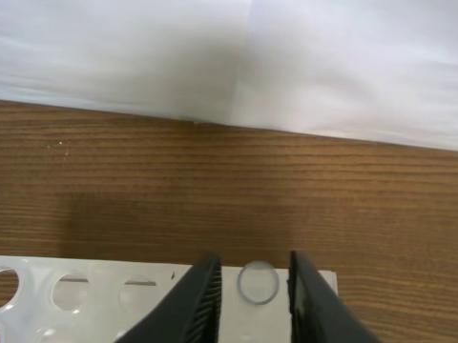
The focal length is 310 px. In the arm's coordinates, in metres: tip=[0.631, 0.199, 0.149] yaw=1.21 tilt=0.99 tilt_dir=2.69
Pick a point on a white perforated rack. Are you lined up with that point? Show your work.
White perforated rack: pixel (81, 299)
Going straight down, the gripper lands at: (235, 295)
Offset right in the image ≈ -0.075 m
Offset up in the image ≈ -0.006 m
Image right, in the arm's axes = (cos(yaw), sin(yaw)) = (cos(1.21), sin(1.21)) = (0.353, 0.936)
Image up, in the arm's axes = (-sin(yaw), cos(yaw)) = (-0.936, 0.353)
Move = offset right × image right + offset up × image up = -0.075 × (0.353, 0.936) + (-0.006) × (-0.936, 0.353) = (-0.021, -0.072) m
Target = tip + move = (0.631, 0.199) + (-0.021, -0.072) = (0.610, 0.127) m
Distance to move = √((-0.021)² + (-0.072)²) = 0.075 m
Lined up (within 0.02 m)? 0.075 ≥ 0.02, so no
